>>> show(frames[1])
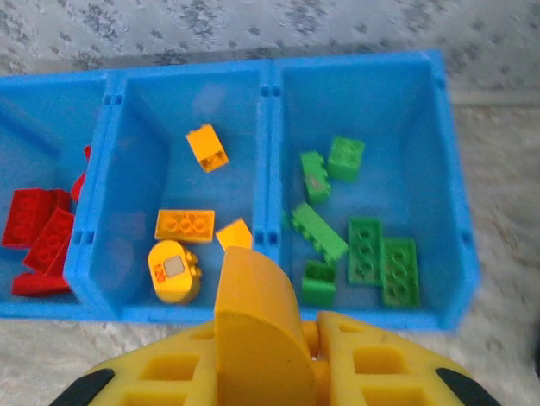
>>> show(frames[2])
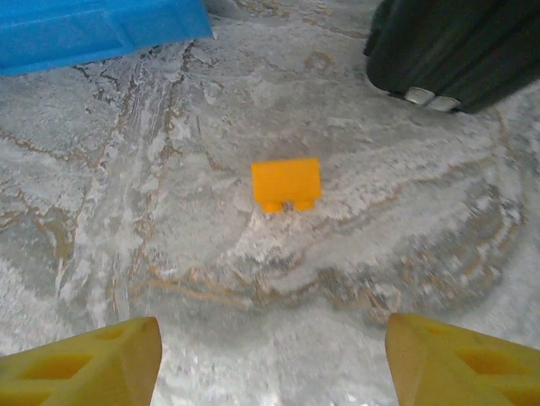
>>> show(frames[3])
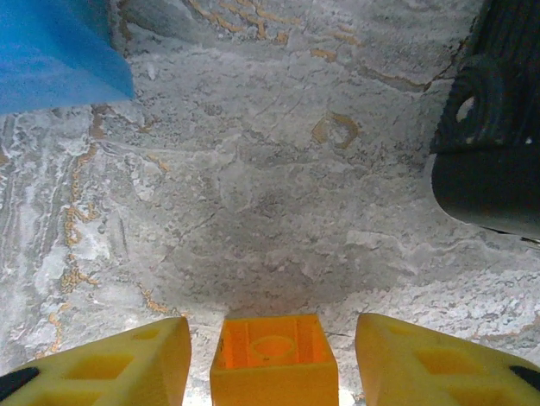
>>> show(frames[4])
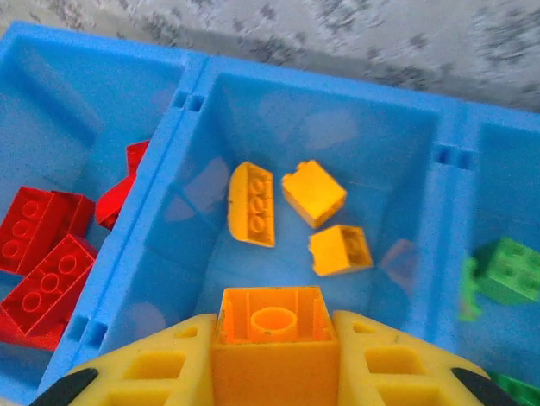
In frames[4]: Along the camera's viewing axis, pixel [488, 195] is 9.5 inches out.
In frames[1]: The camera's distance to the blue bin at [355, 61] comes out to 12.0 inches.
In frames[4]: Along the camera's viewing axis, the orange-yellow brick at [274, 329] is 4.0 inches out.
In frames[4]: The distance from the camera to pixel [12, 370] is 8.6 inches.
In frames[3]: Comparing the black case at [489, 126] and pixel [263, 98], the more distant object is pixel [263, 98].
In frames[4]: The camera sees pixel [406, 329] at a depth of 5.8 inches.
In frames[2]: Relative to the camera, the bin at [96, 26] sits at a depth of 5.9 inches.
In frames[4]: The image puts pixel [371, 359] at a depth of 2.8 inches.
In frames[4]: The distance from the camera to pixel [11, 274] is 10.5 inches.
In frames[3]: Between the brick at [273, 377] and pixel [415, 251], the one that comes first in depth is the brick at [273, 377].
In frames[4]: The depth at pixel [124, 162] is 12.4 inches.
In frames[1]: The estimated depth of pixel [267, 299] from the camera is 2.7 inches.
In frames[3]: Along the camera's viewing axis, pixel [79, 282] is 4.3 inches out.
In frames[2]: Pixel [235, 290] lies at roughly 7.3 inches from the camera.
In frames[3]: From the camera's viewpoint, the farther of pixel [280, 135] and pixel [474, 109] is pixel [280, 135].
